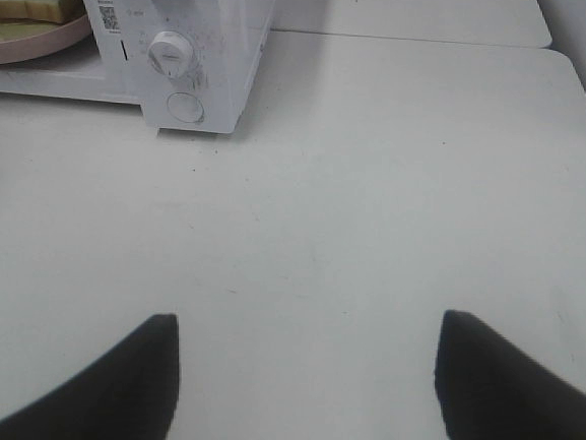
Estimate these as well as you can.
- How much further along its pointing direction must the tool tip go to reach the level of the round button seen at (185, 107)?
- 41.4 cm
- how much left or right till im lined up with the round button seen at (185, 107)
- left: 11.4 cm
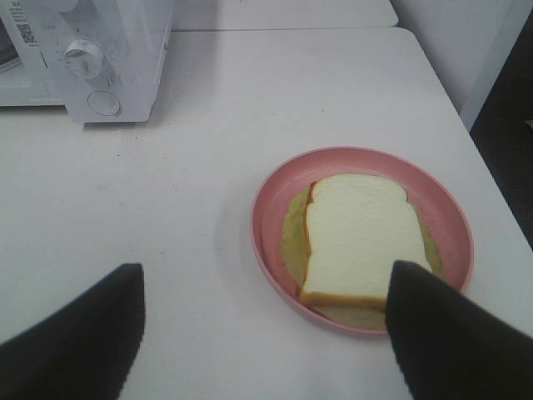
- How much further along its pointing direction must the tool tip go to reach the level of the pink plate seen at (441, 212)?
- 27.6 cm
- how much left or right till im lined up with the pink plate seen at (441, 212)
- right: 18.2 cm
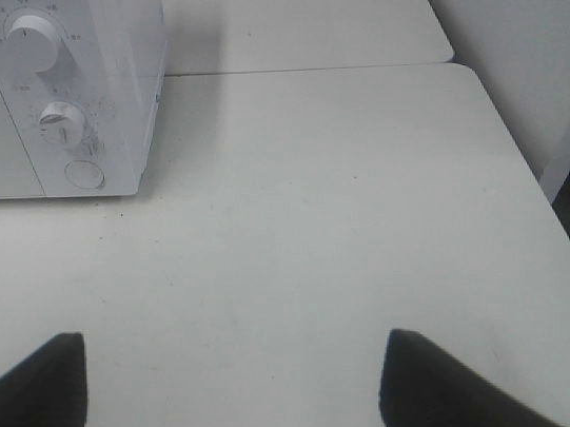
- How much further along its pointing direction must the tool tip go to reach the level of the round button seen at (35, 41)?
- 31.4 cm
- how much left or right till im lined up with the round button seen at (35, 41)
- left: 13.8 cm
